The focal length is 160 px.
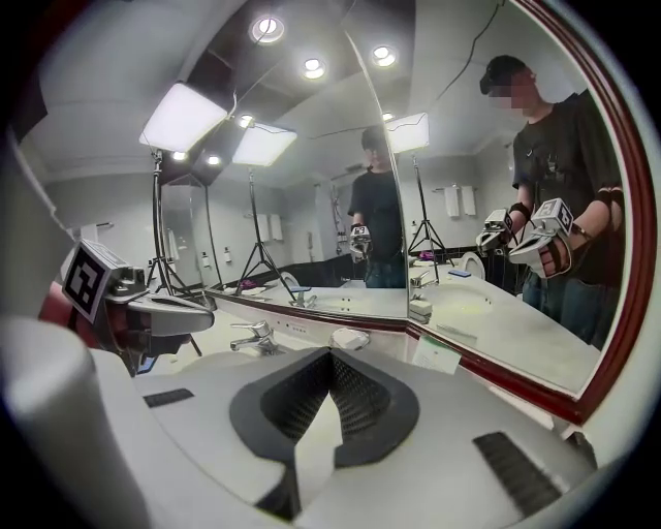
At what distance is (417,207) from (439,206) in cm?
28.5

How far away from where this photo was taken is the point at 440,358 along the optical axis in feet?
0.717

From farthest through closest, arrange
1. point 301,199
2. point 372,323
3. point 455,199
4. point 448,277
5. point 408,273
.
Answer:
1. point 301,199
2. point 455,199
3. point 448,277
4. point 372,323
5. point 408,273

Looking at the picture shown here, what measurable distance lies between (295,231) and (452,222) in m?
2.162

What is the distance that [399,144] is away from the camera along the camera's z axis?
0.968 meters

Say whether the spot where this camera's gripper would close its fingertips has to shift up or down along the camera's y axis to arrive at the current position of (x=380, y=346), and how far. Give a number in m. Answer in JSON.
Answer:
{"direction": "down", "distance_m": 0.159}

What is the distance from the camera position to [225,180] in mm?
1447

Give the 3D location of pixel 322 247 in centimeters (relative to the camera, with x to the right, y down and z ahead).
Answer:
(-16.1, -29.4, 218.4)

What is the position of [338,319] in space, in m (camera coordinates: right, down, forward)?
(0.012, 0.149, 0.434)

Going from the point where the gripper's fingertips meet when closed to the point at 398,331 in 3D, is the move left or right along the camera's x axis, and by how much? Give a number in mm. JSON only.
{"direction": "right", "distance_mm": 164}

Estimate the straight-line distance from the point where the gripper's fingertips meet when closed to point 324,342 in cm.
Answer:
42.3

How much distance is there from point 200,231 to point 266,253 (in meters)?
0.973

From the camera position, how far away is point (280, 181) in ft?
6.950

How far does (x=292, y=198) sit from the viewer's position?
2.168m

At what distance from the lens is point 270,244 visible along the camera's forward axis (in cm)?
201.8

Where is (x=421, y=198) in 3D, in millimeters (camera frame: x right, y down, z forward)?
(716, -566, 1110)

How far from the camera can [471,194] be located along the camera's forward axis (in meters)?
1.466

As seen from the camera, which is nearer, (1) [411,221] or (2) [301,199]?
(1) [411,221]

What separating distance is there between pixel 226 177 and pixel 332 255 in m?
1.768

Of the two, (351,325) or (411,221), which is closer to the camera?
(351,325)

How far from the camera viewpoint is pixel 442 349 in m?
0.221

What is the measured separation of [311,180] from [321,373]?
2.356 meters

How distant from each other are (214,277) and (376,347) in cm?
173.0

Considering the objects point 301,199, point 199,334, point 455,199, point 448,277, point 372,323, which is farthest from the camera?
point 301,199

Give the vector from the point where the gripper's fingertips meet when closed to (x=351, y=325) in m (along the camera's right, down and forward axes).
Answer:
(0.055, 0.107, 0.307)

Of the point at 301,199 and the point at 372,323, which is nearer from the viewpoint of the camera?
the point at 372,323

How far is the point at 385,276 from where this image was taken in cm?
99.5
